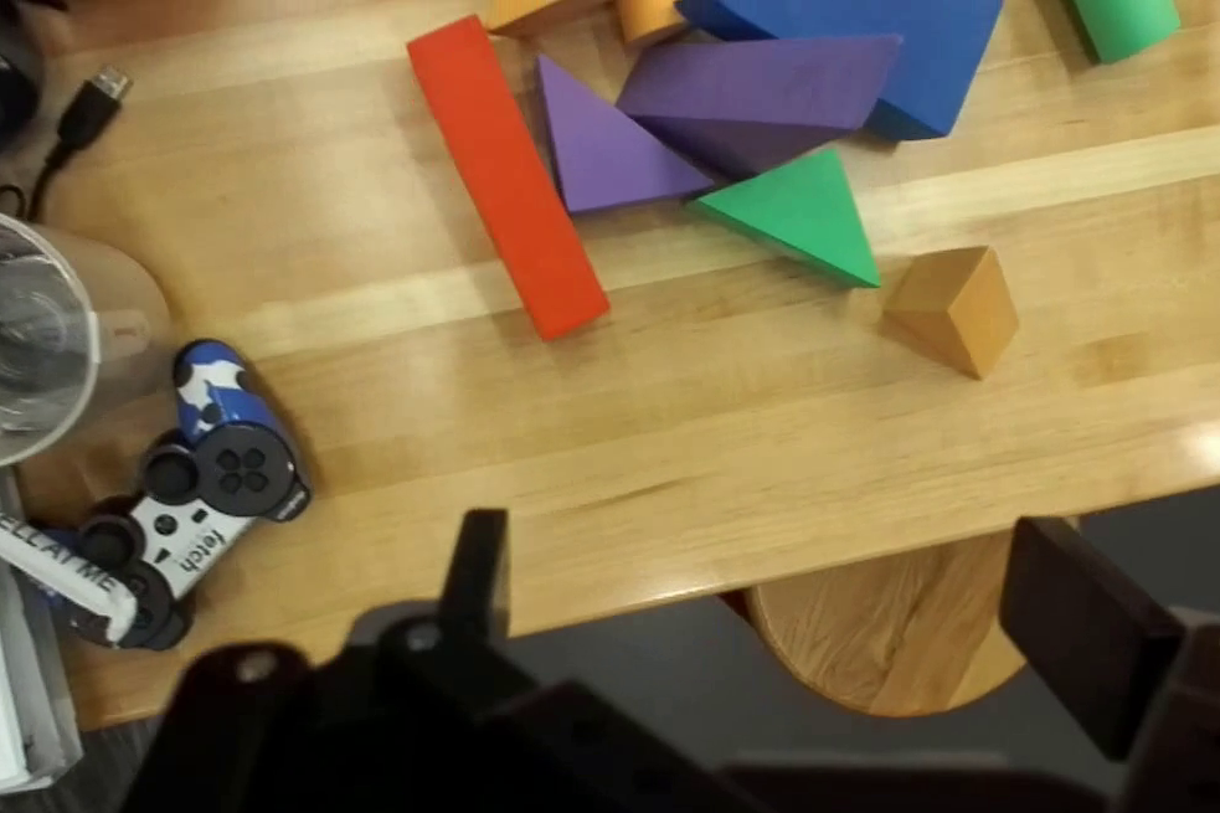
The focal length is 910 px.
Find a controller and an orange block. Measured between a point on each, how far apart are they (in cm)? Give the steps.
Controller: at (185, 528), depth ≈ 43.5 cm
Orange block: at (958, 310), depth ≈ 43.2 cm
Difference across the image ≈ 38.2 cm
Depth difference = 43.5 − 43.2 = 0.3 cm
Distance = √(difference across the image² + depth difference²) = √(38.2² + 0.3²) = 38.2 cm
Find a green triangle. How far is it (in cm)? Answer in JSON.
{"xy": [808, 215], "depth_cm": 44.8}
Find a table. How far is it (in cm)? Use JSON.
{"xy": [667, 433], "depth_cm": 49.7}
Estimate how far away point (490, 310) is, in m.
0.47
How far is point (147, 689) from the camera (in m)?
0.49
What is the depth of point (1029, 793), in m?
0.09
